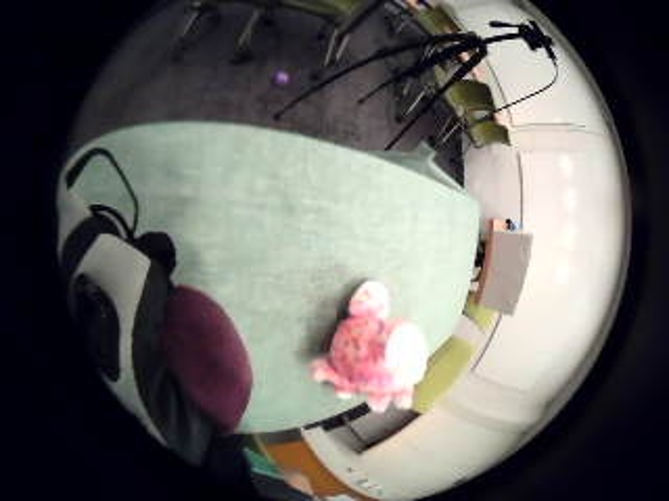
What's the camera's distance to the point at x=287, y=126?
0.740 metres

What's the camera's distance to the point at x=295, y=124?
0.758 metres

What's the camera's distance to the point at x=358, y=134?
0.965 metres

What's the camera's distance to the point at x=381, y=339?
0.112 metres

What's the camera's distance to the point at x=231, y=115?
0.569 metres

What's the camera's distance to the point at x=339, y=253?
0.151 metres

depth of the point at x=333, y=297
0.156 metres

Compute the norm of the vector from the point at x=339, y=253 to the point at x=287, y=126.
0.936 metres

